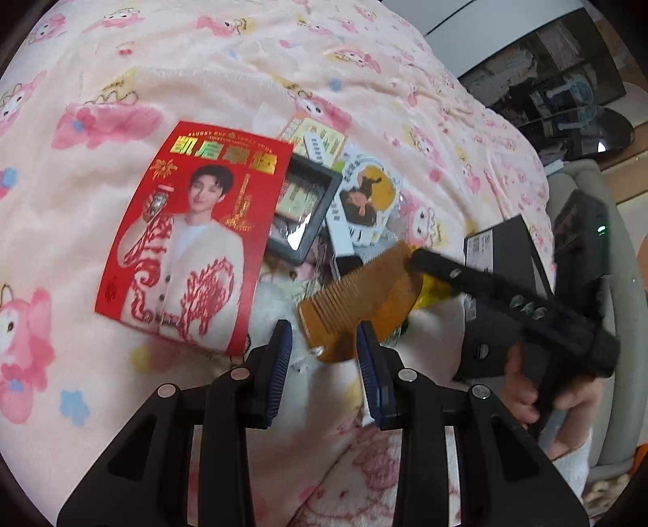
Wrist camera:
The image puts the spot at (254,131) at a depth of 16cm.
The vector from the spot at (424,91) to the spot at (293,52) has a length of 34cm.
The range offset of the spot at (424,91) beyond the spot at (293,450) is 29cm.
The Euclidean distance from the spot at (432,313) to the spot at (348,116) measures 23cm.
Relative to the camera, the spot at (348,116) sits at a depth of 24cm.
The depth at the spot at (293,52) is 22cm.
